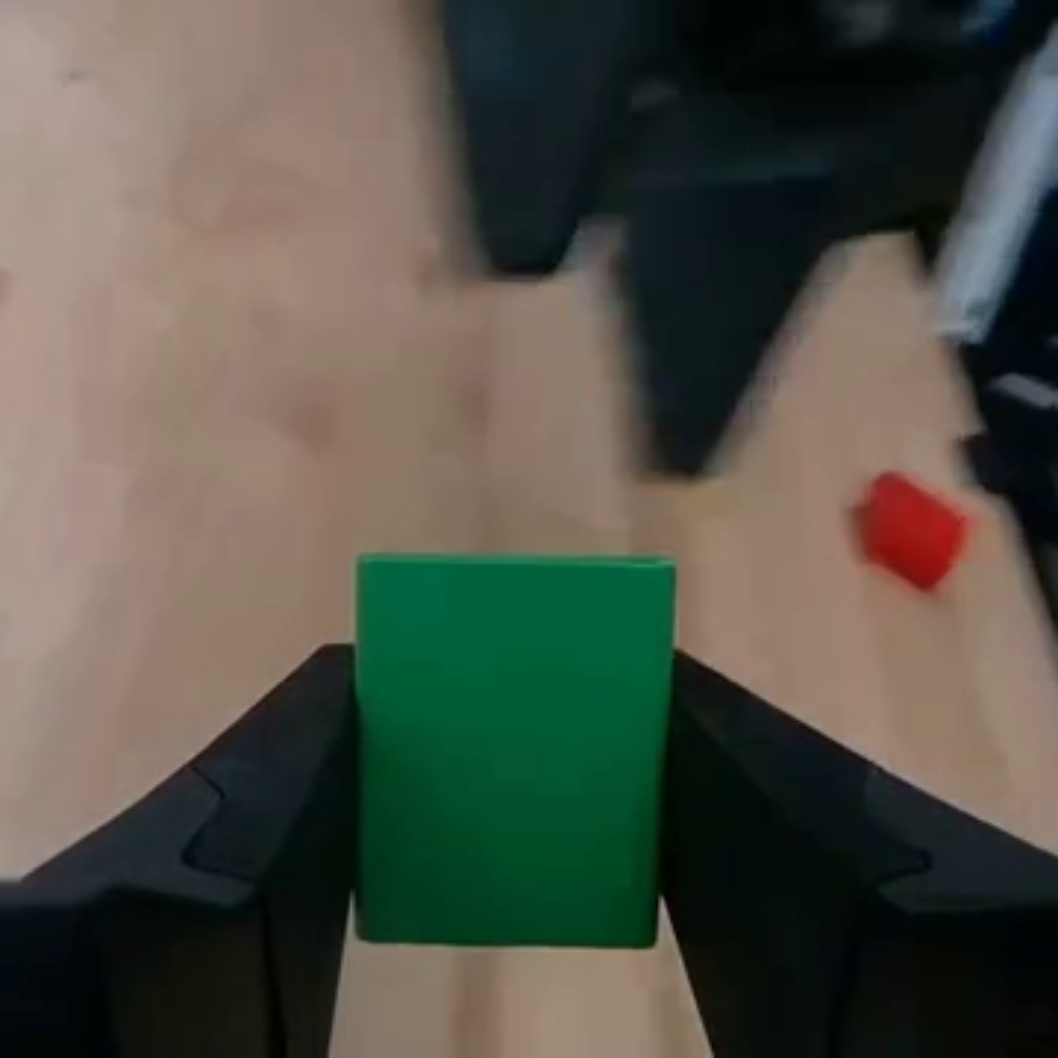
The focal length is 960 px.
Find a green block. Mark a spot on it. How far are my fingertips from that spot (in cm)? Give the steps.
Where the fingertips would meet: pixel (492, 706), depth ≈ 11.0 cm
Green block: pixel (512, 747), depth ≈ 9.0 cm
Ahead = object depth - fingertip depth = 9.0 - 11.0 = -2.0 cm
Right of the fingertips ≈ 0.0 cm
Down from the fingertips ≈ 0.1 cm
Total distance = √(ahead² + right² + down²) = √((-2.0)² + 0.0² + 0.1²) = 2.0 cm
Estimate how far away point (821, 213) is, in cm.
14.4
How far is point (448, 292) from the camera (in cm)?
31.8
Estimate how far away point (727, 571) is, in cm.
29.8
